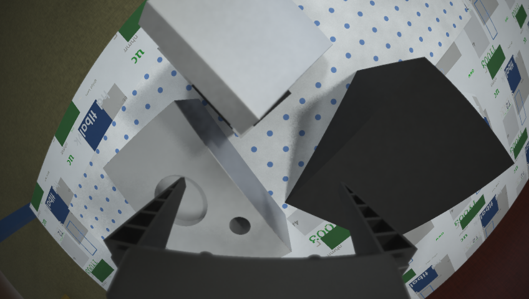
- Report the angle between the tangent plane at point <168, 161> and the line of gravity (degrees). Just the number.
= 90
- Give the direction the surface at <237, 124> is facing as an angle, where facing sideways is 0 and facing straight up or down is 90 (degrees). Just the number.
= 53
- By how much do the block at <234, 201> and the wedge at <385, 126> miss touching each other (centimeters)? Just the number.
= 0.7
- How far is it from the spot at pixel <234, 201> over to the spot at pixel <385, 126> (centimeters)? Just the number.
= 12.0
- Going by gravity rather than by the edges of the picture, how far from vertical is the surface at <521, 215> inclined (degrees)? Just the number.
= 0
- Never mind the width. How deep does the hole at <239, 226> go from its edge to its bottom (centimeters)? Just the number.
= 2.3
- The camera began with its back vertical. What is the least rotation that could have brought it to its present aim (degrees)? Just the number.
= 77
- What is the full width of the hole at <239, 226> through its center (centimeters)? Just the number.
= 1.7
